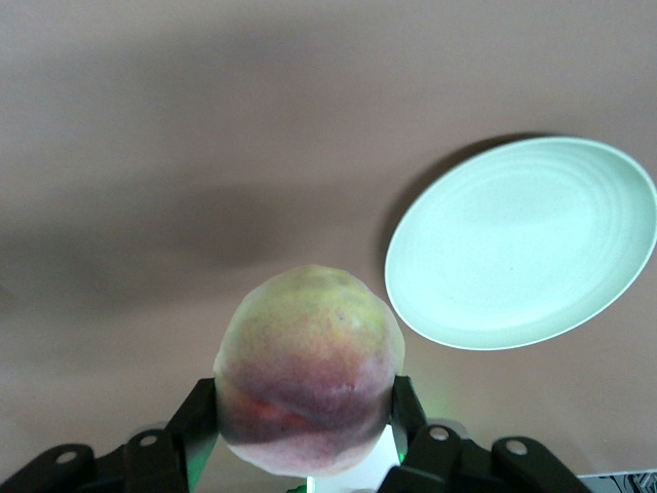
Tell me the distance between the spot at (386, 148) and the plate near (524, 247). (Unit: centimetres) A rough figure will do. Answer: 16
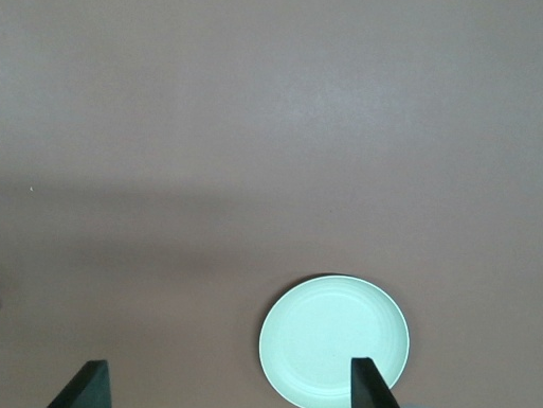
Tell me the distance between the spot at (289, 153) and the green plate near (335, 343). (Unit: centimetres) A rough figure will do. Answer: 30
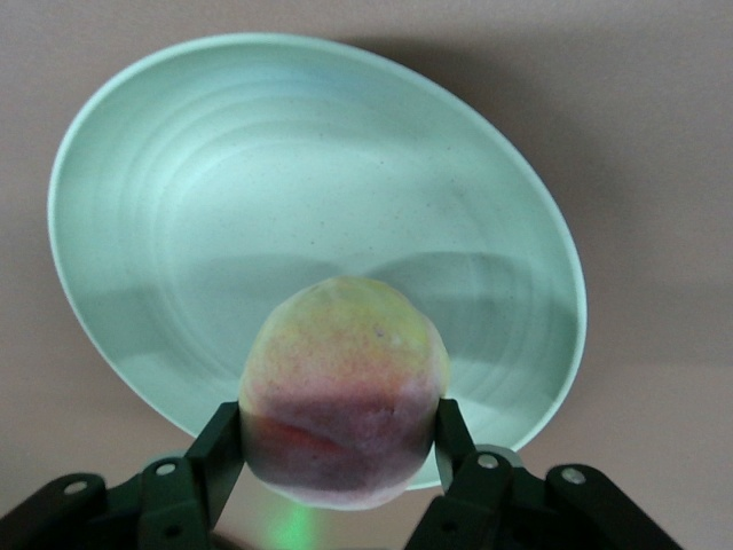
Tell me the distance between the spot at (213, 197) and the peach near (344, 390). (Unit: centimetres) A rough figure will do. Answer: 10
